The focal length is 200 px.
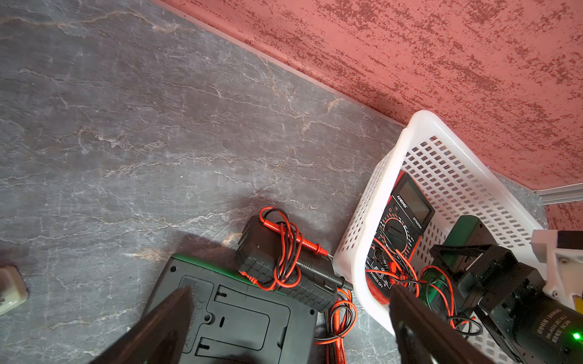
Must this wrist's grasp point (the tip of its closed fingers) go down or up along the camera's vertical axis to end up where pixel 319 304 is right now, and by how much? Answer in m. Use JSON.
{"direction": "down", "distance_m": 0.072}

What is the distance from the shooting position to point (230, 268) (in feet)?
0.718

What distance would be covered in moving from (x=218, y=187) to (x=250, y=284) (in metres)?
0.114

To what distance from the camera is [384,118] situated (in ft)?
1.391

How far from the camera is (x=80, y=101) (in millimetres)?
227

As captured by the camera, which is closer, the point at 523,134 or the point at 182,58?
the point at 182,58

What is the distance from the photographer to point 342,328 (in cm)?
25.6

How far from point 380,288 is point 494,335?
0.118 metres

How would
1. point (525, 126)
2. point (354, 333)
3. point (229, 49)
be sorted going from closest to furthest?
point (354, 333)
point (229, 49)
point (525, 126)

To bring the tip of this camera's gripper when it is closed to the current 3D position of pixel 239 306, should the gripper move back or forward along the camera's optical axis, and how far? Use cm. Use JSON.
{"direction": "forward", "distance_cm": 11.0}

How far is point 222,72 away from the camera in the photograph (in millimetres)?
301

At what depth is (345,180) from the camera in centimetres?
33.6

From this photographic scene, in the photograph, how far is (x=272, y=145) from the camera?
11.87 inches

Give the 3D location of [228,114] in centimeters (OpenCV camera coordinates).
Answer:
(-8.6, -8.6, 28.7)

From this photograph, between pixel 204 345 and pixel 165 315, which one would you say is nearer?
pixel 165 315

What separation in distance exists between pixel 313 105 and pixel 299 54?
3.48 inches

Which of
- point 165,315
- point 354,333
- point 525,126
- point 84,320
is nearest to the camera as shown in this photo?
point 165,315

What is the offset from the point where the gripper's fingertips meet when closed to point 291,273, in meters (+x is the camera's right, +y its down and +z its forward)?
(0.002, 0.037, 0.111)

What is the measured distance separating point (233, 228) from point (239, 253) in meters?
0.057

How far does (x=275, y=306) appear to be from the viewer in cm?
21.5

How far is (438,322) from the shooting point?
0.230ft

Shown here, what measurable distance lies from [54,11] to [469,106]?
0.634 metres

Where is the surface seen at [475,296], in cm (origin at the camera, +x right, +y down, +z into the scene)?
(20.2, 11.8, 22.2)

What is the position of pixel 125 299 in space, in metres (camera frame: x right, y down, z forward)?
(-0.160, 0.109, 0.200)

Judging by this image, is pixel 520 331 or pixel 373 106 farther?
pixel 373 106

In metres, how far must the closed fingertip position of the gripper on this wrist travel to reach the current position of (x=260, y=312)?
0.141

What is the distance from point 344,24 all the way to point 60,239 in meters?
0.411
